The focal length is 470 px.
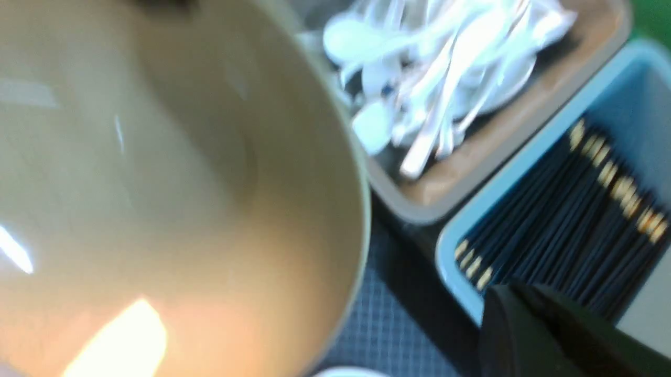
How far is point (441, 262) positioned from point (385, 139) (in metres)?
0.130

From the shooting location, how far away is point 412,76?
0.421 metres

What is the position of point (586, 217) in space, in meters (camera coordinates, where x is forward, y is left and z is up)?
(0.499, -0.252, -0.021)

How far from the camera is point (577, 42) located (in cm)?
47.4

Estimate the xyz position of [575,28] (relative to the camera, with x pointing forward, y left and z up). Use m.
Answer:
(0.475, -0.228, 0.168)

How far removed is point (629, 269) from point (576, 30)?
253 millimetres

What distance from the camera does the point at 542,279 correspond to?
480 millimetres

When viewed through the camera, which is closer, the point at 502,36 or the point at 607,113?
the point at 502,36

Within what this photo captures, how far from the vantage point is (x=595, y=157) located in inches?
19.99

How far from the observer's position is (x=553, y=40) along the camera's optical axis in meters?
0.478

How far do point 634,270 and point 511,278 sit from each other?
0.141 meters

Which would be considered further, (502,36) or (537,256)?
(537,256)

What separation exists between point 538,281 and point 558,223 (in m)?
0.066

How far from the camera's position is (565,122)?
1.362 ft

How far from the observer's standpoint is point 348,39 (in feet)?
1.388

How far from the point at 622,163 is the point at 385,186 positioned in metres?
0.308

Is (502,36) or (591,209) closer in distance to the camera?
(502,36)

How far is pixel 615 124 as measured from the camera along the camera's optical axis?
1.664 ft

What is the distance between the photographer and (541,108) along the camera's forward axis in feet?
1.348

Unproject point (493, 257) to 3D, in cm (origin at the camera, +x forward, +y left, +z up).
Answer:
(47.3, -14.7, -6.0)

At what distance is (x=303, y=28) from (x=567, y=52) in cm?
26.3
